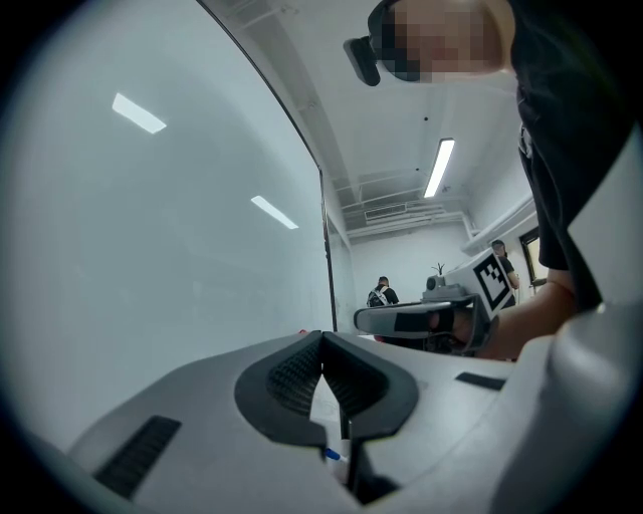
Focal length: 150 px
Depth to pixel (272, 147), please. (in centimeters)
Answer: 23.4 centimeters
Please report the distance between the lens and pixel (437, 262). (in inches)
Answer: 118.5 inches
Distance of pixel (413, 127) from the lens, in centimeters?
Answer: 165.2 centimeters
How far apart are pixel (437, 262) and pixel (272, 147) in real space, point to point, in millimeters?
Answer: 3936 millimeters
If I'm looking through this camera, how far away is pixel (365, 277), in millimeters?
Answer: 3424 millimeters
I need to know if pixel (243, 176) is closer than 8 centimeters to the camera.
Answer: No
